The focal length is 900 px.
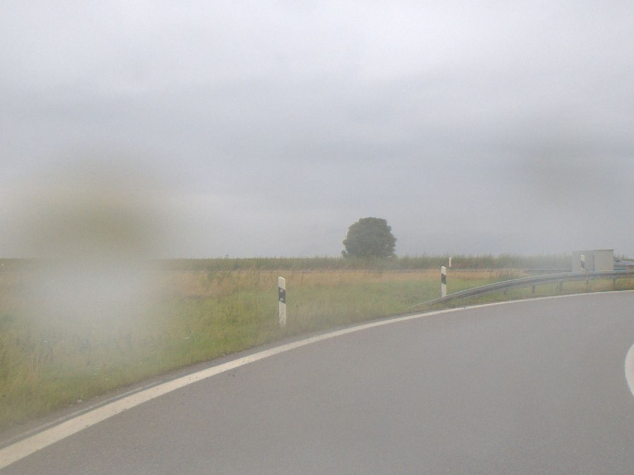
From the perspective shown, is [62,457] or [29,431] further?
[29,431]

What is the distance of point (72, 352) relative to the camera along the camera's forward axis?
529 inches

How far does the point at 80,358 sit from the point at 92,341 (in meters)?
2.16

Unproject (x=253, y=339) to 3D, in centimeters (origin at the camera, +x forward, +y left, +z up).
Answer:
(1481, 104, -161)

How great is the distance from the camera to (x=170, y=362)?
11530 mm

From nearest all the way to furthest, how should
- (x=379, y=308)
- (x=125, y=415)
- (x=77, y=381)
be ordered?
(x=125, y=415) < (x=77, y=381) < (x=379, y=308)

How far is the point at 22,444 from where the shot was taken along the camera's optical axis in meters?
6.99

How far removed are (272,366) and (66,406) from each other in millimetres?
3770

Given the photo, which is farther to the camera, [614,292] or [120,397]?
[614,292]

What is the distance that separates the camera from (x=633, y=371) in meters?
12.8

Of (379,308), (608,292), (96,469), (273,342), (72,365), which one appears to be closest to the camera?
(96,469)

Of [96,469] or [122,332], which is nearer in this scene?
[96,469]

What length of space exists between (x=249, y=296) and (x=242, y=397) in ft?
56.5

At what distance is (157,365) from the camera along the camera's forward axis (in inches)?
446

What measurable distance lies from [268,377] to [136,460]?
181 inches

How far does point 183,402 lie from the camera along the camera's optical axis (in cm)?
907

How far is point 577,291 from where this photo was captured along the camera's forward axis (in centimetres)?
3082

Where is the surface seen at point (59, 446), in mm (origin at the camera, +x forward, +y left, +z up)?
(6964, 2000, -1553)

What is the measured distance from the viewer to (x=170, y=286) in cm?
2695

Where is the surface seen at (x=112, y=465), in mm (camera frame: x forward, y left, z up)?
(6401, 1461, -1550)

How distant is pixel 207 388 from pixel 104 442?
280cm

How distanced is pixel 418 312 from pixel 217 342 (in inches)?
311

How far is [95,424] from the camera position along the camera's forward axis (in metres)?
7.83
